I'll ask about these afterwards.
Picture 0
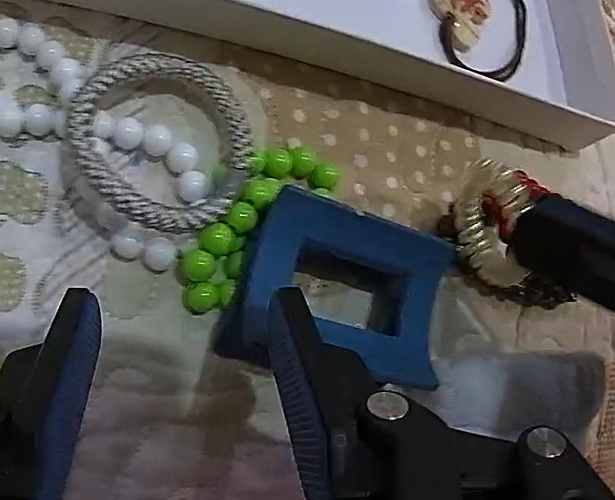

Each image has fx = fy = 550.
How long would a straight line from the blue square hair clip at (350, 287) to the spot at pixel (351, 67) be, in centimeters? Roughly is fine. about 8 cm
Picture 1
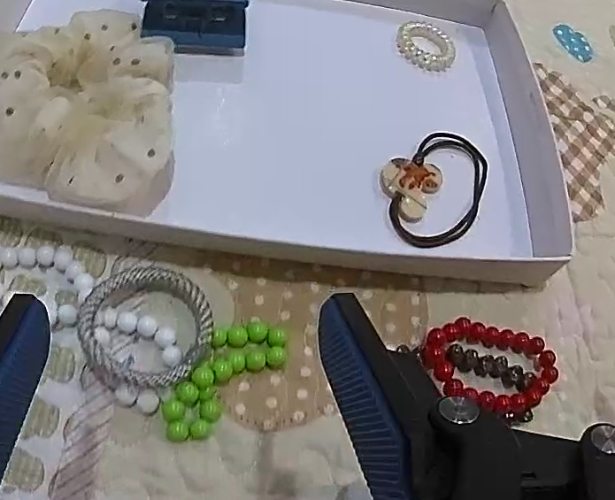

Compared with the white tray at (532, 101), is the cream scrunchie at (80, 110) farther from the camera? no
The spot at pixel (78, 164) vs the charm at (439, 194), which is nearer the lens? the spot at pixel (78, 164)
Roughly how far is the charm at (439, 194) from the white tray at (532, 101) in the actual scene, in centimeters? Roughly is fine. about 9 cm
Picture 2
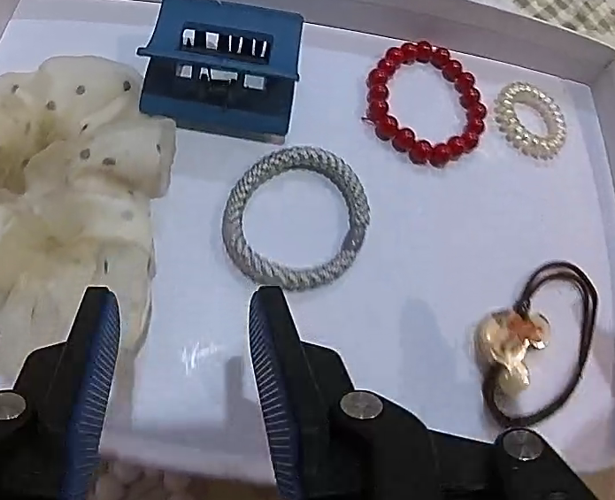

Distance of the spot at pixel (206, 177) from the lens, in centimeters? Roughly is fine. about 22 cm
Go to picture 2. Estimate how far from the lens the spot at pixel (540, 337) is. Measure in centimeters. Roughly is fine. about 22 cm
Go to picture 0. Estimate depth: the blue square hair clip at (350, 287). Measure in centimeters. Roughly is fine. about 18 cm
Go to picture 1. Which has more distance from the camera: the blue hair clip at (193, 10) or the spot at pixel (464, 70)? the spot at pixel (464, 70)
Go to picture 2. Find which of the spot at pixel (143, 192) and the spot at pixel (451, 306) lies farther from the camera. the spot at pixel (451, 306)
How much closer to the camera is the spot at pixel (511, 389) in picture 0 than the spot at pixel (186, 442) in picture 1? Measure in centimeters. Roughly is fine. 5 cm
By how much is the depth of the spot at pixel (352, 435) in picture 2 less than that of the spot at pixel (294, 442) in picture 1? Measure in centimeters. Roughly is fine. 15 cm
